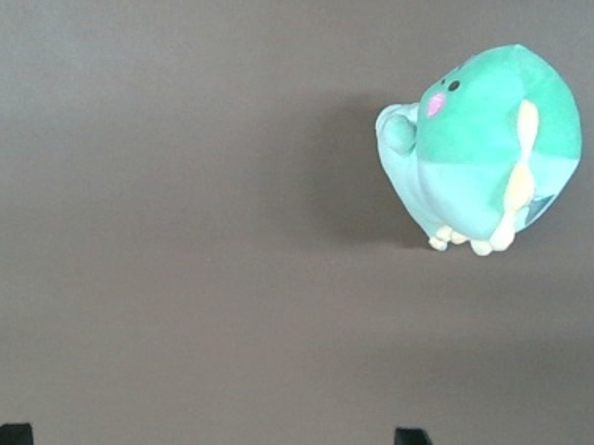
How far do you reckon point 293,358 is from point 212,213 (inches)?
6.2
I need the actual distance from point 92,306 to point 403,414, not the on-screen one. In inches, please.
12.4
Estimate depth: point 255,52. In inches, please.
21.4
